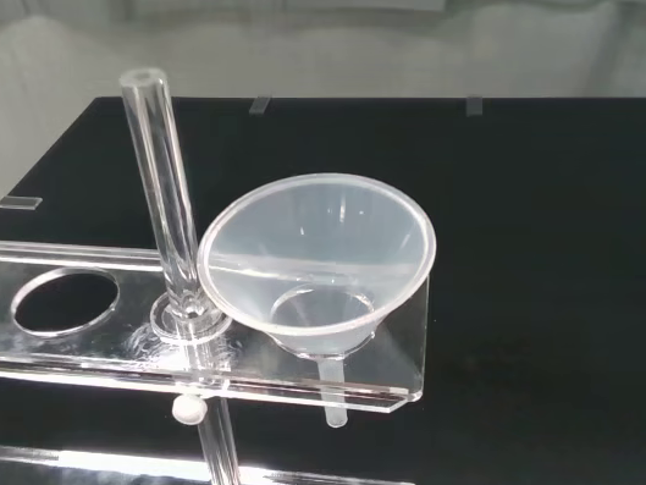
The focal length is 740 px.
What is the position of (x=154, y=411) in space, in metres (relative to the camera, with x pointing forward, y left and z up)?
(0.499, 0.113, -0.113)

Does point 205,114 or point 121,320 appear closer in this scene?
point 121,320

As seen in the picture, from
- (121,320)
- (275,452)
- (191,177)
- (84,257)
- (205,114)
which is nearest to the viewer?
(121,320)

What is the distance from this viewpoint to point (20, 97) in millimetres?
1098

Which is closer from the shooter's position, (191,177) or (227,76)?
(191,177)

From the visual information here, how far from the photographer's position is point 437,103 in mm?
841

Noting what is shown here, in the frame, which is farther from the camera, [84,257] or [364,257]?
[84,257]

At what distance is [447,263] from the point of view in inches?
24.01

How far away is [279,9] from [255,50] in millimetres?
69

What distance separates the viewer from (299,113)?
841mm

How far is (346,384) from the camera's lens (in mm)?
274

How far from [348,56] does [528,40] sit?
0.812 feet

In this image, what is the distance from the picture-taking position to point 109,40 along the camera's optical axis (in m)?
1.05

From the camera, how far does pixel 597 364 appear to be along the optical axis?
515 mm

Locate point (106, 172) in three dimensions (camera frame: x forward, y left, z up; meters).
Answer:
(0.755, 0.220, 0.071)

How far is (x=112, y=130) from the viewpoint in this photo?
832mm

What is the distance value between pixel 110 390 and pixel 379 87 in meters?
0.70

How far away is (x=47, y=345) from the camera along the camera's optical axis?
29.6 centimetres

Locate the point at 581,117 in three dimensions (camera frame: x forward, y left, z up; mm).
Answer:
(795, -271, 131)

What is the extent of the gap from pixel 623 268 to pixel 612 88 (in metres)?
0.58

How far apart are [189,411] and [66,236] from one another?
413mm

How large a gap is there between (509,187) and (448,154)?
81 millimetres

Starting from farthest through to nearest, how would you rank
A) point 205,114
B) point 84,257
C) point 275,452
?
point 205,114, point 275,452, point 84,257
